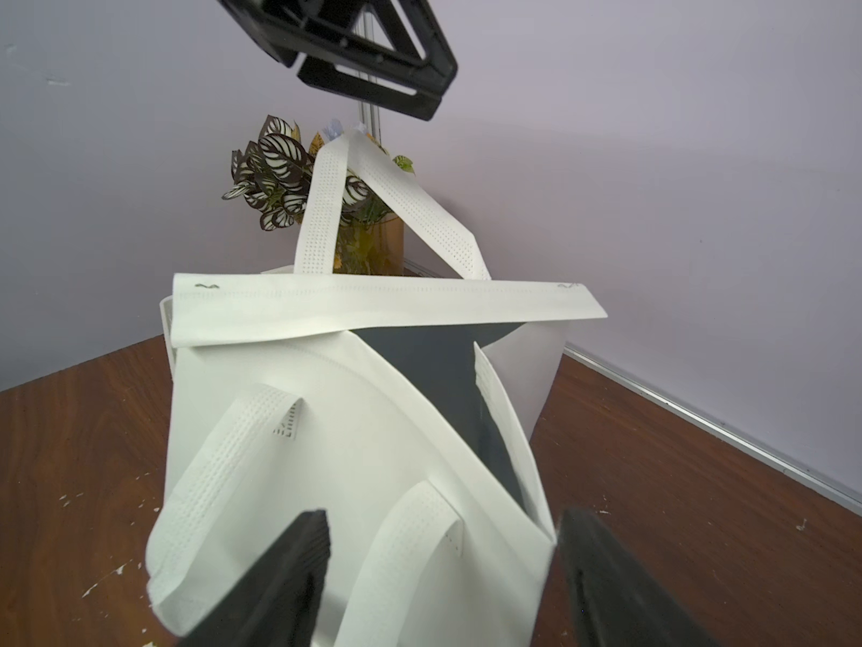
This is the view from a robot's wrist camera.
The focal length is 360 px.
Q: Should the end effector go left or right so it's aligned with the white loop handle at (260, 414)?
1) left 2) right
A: 1
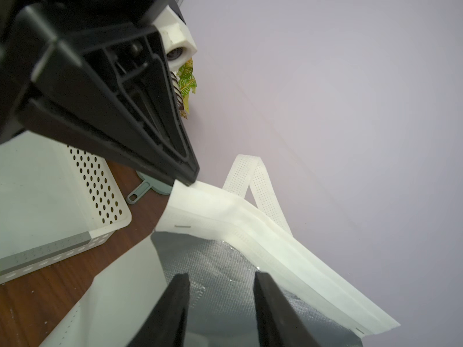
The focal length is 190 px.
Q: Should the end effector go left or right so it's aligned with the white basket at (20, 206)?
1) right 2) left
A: 2
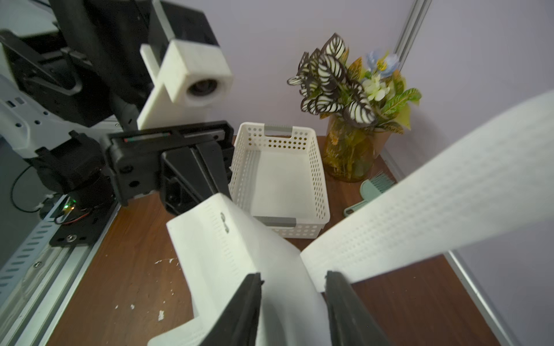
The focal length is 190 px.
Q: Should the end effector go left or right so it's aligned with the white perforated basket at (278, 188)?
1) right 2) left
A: 2
